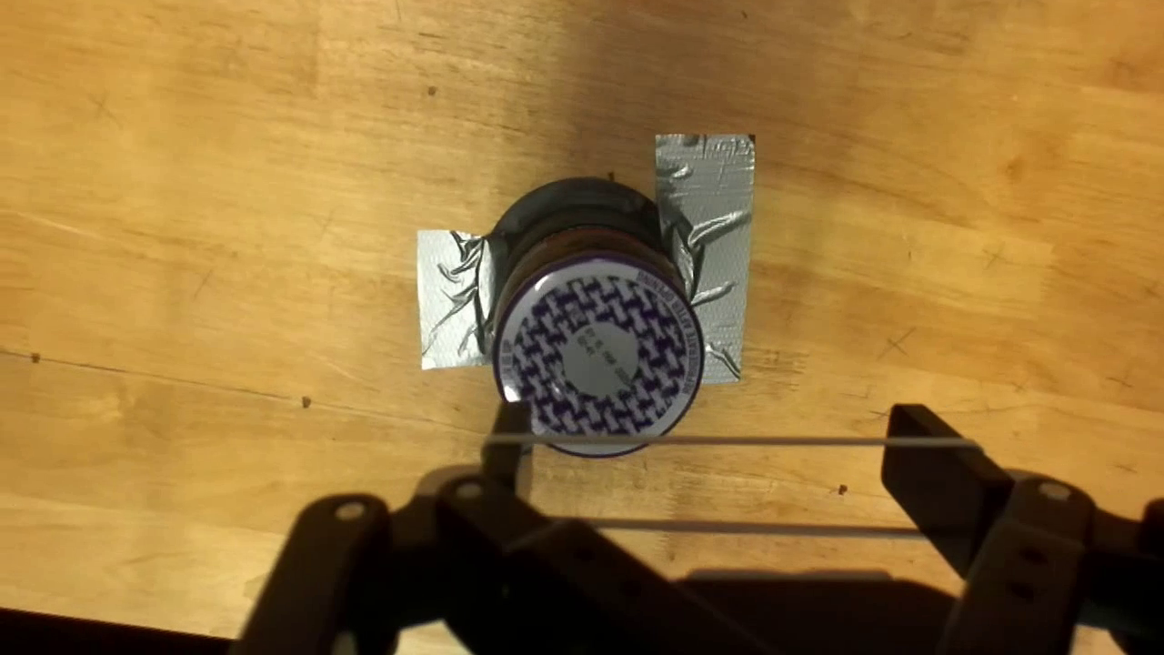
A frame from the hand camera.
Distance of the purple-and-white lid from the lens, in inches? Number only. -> 8.0
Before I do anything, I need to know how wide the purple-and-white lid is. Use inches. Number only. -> 2.5
